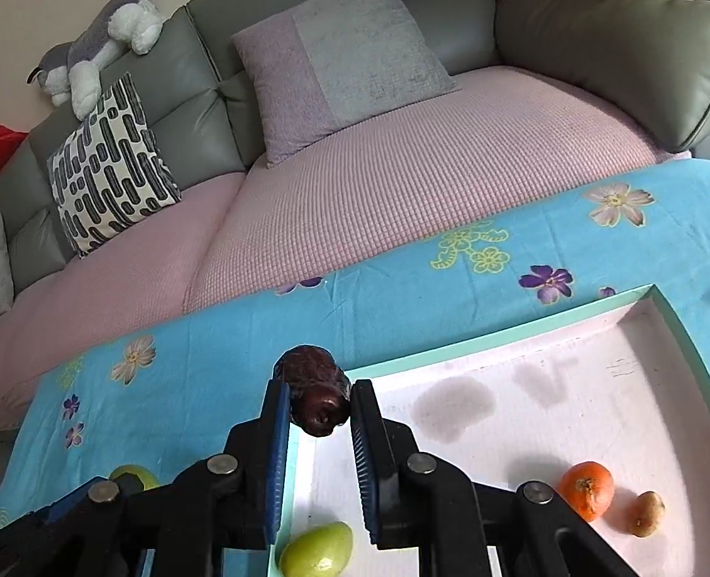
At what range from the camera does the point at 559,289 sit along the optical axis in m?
0.292

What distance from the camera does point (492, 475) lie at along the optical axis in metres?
0.215

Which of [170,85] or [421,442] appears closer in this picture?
[421,442]

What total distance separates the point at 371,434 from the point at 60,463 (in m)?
0.504

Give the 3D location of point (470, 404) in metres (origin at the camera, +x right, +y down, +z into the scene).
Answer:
(0.083, 0.081, 0.257)

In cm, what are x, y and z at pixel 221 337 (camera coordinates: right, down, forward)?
(-14.9, 5.6, 41.3)

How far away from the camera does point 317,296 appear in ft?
1.322

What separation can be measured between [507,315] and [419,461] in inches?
9.63

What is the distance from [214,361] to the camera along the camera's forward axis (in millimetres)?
391

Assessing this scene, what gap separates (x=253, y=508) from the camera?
2.56 inches

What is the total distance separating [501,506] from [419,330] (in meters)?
0.256

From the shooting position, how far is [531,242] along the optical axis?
13.30 inches

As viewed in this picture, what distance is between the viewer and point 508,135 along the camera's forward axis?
47.1 cm

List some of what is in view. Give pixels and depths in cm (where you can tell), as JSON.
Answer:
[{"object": "plush toy", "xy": [97, 43], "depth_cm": 82.3}, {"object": "white tray", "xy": [682, 342]}, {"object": "wrinkled dark date", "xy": [316, 393], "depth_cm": 12.0}]

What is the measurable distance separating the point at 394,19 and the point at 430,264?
58.7 cm

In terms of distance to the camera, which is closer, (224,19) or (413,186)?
(413,186)

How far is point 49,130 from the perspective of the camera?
95.2 cm

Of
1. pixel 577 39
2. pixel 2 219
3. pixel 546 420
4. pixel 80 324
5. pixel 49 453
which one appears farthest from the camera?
pixel 2 219
